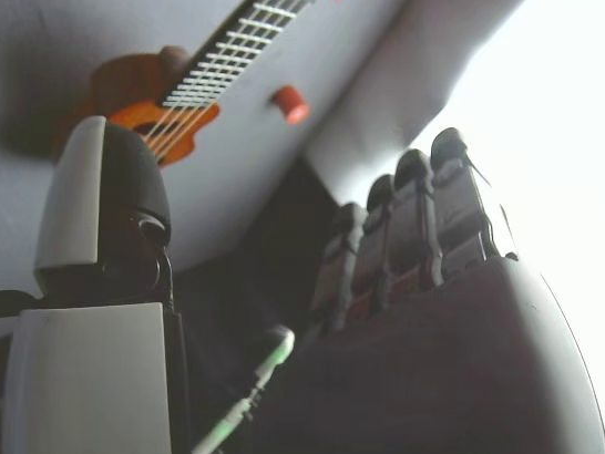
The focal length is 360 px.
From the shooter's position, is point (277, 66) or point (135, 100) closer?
point (135, 100)

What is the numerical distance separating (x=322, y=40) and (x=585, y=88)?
1.014ft

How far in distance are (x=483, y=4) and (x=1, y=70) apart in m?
0.443

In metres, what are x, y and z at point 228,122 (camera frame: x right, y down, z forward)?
(-0.083, -0.119, 0.429)

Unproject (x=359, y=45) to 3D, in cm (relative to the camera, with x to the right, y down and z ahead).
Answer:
(6.9, -21.6, 43.8)

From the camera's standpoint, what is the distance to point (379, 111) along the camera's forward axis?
49.8cm

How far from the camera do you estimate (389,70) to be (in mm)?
464

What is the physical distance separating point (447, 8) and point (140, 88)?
1.163 feet

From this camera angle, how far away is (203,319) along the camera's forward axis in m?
0.797

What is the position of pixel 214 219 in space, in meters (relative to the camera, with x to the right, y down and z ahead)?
(-0.153, -0.012, 0.650)

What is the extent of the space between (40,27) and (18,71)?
37mm

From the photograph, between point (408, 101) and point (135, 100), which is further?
point (408, 101)

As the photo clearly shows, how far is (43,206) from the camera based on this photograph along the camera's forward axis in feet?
1.264

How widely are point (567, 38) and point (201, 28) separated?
15.29 inches

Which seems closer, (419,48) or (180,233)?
(419,48)

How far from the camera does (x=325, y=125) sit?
0.569 m

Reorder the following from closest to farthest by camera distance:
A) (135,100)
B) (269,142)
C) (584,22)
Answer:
(135,100)
(584,22)
(269,142)

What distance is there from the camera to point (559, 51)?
1.299ft

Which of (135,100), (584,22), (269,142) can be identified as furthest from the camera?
(269,142)

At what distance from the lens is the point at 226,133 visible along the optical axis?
1.463 ft

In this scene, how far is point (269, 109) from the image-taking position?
452mm

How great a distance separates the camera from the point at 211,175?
1.679 feet

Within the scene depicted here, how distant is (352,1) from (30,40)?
275 millimetres
